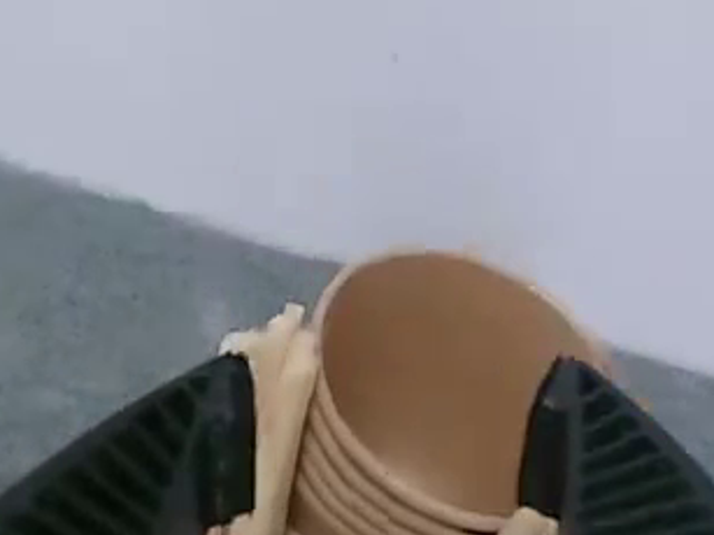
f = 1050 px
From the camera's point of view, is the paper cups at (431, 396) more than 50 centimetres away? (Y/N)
N
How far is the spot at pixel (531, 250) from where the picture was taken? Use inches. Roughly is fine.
About 21 inches
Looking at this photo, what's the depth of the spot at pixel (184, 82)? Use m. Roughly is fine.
About 0.47 metres
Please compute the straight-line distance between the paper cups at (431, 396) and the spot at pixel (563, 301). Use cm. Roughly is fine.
About 28 centimetres
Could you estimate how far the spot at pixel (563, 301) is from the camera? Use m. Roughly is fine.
About 0.55 metres
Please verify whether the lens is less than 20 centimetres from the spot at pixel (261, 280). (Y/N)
N
